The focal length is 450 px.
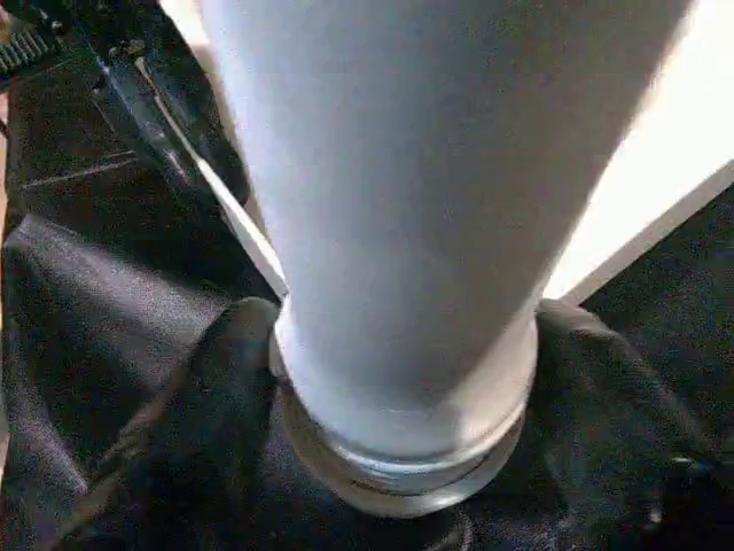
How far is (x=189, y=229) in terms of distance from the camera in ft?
0.565

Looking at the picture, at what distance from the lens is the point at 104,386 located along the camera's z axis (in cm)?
14.1

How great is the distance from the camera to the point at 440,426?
0.077 metres

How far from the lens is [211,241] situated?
169 millimetres

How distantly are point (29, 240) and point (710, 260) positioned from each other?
9.67 inches

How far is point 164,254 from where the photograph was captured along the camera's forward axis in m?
0.167

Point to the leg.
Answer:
(403, 208)

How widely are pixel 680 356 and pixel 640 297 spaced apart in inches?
0.85

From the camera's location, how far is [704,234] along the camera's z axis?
16.0 cm

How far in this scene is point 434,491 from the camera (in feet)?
0.295

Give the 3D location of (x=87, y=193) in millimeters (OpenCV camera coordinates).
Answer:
(-113, -35, 182)

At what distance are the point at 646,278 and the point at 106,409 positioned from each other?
17.9 cm

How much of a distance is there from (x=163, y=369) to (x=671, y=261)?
0.571ft

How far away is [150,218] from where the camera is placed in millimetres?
175

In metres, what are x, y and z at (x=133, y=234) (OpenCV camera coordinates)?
(-0.089, -0.017, 0.171)
